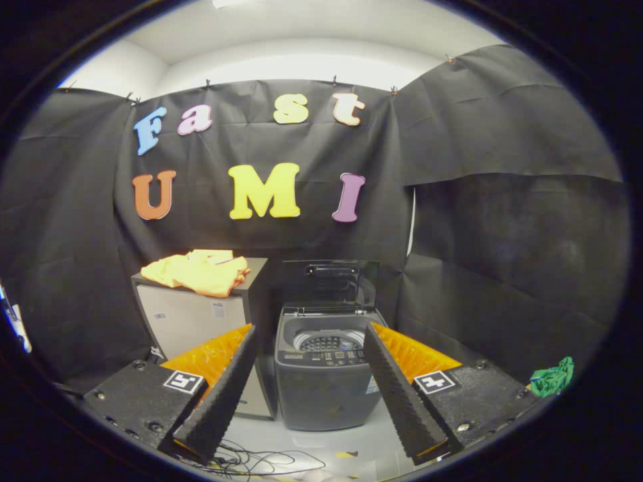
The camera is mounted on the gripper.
Can you tell if the cabinet near 195,318 is closer to the camera than the spot at pixel 187,213? True or false?

true

Based on this photo, what's the distance between the spot at pixel 187,213 and the spot at pixel 475,179? Use millimeters. No need to be exact.

1375 mm

Can you estimate how far the cabinet near 195,318 is from the spot at pixel 330,94? Use millimeters. No need to be exact.

1395 mm

Distance of the spot at pixel 297,310 from camera < 550 mm? True or false?

false

Straight-line distance, the spot at pixel 442,112 to the spot at pixel 353,308? Use millimeters. No need to be exact.

1007 mm

What's the distance from my viewpoint to the spot at pixel 475,179? Use millimeters. No need to be exact.

645 mm

Distance of the spot at pixel 353,308 from camera < 1000 mm? True or false?

true

